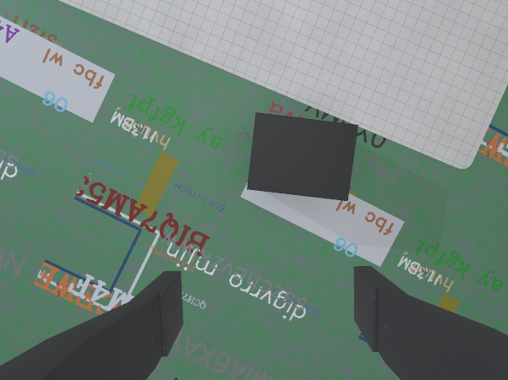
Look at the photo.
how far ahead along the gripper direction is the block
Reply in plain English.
In the pointing direction, the distance still to close between the jaws and the block is 8.9 cm.

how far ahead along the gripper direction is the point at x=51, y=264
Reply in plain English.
In the pointing direction, the distance still to close between the jaws and the point at x=51, y=264 is 14.1 cm.

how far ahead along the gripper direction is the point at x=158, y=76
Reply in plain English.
In the pointing direction, the distance still to close between the jaws and the point at x=158, y=76 is 14.2 cm.

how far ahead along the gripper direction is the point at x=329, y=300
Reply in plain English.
In the pointing direction, the distance still to close between the jaws and the point at x=329, y=300 is 14.5 cm.

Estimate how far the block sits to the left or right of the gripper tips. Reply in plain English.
The horizontal offset in the image from the tool tip to the block is 2.2 cm to the right.

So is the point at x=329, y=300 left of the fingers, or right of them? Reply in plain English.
Relative to the end effector, the point at x=329, y=300 falls on the right.

